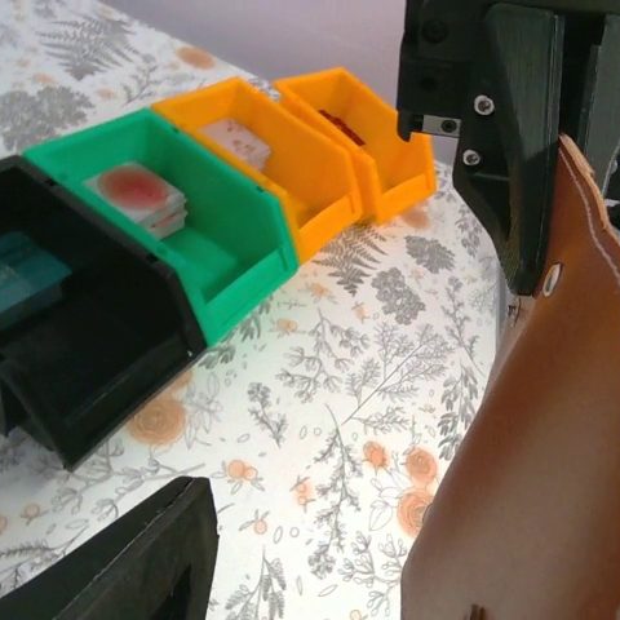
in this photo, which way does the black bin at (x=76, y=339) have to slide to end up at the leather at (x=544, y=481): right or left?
right
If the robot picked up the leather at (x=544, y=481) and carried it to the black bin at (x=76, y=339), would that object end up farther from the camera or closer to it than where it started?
farther
